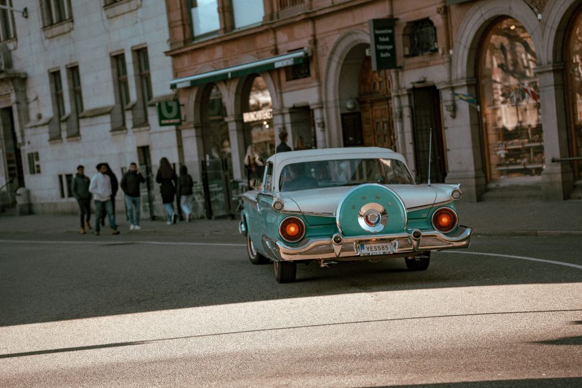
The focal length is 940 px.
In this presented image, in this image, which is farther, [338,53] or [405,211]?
[338,53]

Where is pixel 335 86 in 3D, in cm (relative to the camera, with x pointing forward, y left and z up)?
(2527, -119, 287)

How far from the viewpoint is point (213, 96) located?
3116 cm

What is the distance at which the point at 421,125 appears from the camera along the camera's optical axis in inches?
914

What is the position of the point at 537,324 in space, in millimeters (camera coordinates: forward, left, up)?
(7422, -1940, -1027)

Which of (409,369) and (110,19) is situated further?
(110,19)

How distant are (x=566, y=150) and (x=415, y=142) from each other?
4.69 meters

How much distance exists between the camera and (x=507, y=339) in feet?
22.8

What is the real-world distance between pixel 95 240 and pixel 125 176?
2564mm

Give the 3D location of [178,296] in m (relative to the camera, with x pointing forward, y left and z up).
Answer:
(10.86, 1.30, -1.18)

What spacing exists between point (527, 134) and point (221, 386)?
15434 millimetres

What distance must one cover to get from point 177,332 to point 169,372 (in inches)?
65.8

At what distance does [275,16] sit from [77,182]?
736cm

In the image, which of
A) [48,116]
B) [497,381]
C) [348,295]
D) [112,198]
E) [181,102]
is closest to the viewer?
[497,381]

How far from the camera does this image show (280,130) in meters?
27.4

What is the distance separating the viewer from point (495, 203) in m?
20.4

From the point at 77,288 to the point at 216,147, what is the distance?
62.7 ft

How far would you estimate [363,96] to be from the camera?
84.2ft

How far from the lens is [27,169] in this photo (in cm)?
4228

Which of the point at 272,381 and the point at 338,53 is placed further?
the point at 338,53

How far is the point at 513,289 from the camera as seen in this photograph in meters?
9.16

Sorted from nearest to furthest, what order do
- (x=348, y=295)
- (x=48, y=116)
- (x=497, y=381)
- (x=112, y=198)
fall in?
(x=497, y=381)
(x=348, y=295)
(x=112, y=198)
(x=48, y=116)

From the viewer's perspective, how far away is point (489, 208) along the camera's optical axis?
63.4 ft
